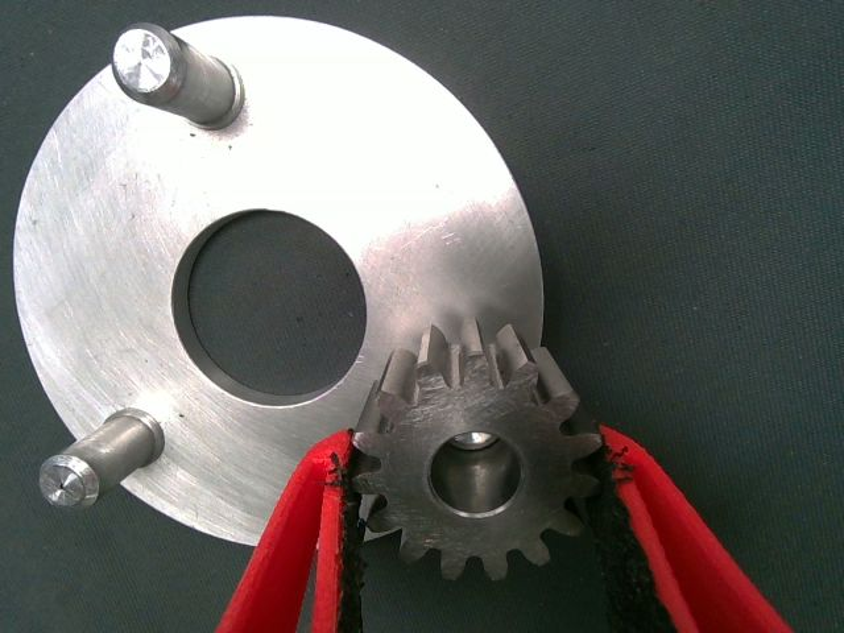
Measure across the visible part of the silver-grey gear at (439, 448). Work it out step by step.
Real size ≈ 3.7 cm
Edges: (356, 446), (590, 453)
Apparent size = √((590 - 356)² + (453 - 446)²) = 234 px
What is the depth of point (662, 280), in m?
0.13
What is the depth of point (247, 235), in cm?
13.1
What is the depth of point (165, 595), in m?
0.16
